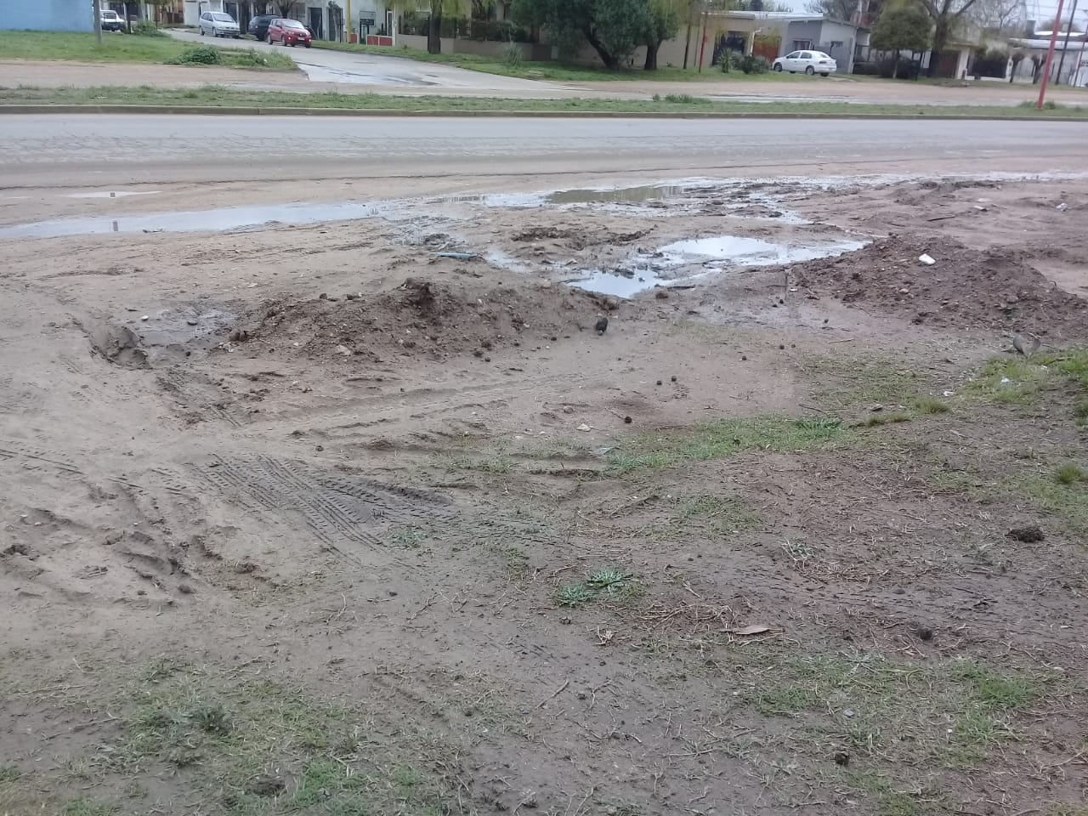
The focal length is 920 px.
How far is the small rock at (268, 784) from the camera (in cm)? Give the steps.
Opposite edges: (247, 786), (285, 787)
Physical size ≈ 12.2 cm
Size in the image = √((285 - 247)² + (787 - 786)²) = 38 px
Distance from the camera = focal length × physical size / size in the image = 920 × 12.2 / 38 = 295.4 cm
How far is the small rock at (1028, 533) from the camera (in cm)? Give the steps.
Opposite edges: (1006, 534), (1044, 534)
Physical size ≈ 18.8 cm
Size in the image = 1044 - 1006 = 38 px
Distance from the camera = focal length × physical size / size in the image = 920 × 18.8 / 38 = 455.2 cm
